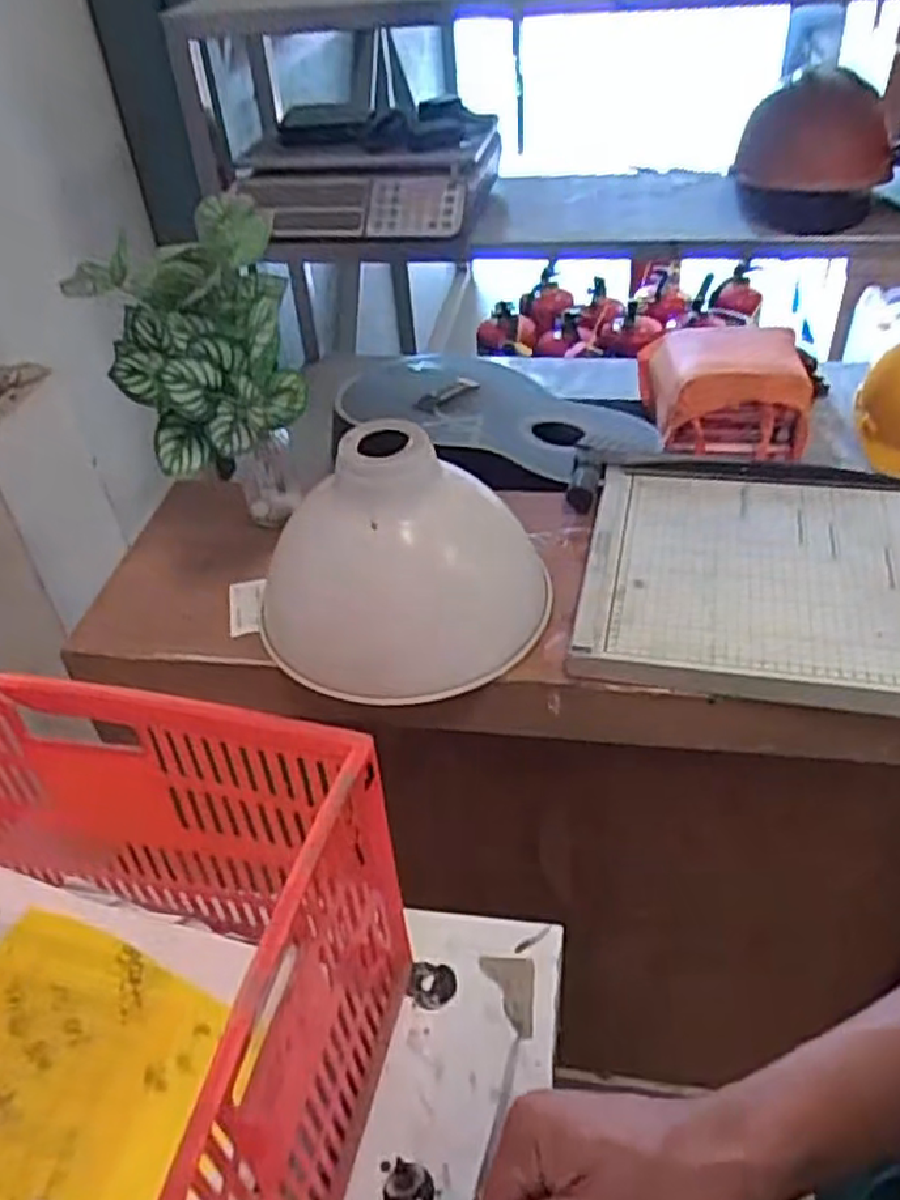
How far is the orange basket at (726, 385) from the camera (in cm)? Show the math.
Edge pixels: (639, 391), (814, 392)
Physical size ≈ 26.4 cm
Size in the image = √((814 - 639)² + (392 - 391)²) = 175 px
Focal length ≈ 890 px
Distance = focal length · physical size / size in the image = 890 · 26.4 / 175 = 134.3 cm
